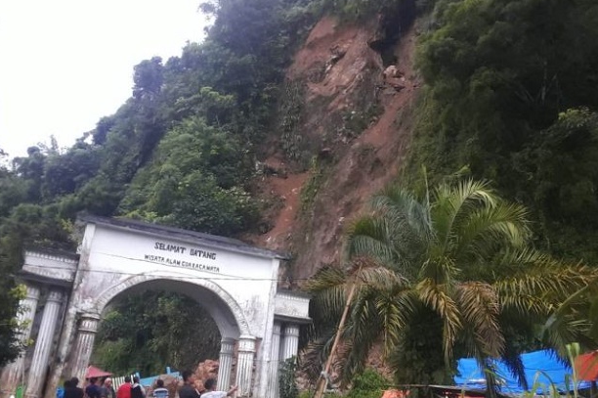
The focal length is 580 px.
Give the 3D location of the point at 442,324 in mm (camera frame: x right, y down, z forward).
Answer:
(2214, 1936, 9045)

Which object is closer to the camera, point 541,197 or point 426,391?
point 426,391

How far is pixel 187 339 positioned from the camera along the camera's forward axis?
2616 cm

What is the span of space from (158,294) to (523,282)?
2230 cm

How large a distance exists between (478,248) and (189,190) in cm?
1858

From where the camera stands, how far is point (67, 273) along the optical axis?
1251 centimetres

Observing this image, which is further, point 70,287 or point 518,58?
point 518,58

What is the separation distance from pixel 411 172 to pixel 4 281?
44.1 ft

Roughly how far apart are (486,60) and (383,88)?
10.9 meters

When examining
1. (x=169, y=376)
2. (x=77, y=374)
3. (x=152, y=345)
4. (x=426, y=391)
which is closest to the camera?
(x=426, y=391)

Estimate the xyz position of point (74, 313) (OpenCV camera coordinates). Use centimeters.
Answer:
(-477, 243, 1231)

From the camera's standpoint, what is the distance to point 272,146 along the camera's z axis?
3095 cm

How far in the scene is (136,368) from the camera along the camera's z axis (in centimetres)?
2842

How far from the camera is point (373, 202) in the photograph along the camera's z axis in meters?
10.8

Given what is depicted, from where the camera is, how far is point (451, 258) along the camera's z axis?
31.0 feet

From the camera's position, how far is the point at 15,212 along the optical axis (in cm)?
3775

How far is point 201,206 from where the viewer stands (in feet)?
85.9

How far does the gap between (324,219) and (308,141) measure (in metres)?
7.02

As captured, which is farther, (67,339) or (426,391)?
(67,339)

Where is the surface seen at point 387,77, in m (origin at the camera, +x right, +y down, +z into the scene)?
(3.98, -5.45, 26.39)

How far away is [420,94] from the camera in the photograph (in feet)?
74.6

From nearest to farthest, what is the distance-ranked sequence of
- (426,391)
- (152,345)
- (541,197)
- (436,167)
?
(426,391)
(541,197)
(436,167)
(152,345)

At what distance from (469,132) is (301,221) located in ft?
30.5
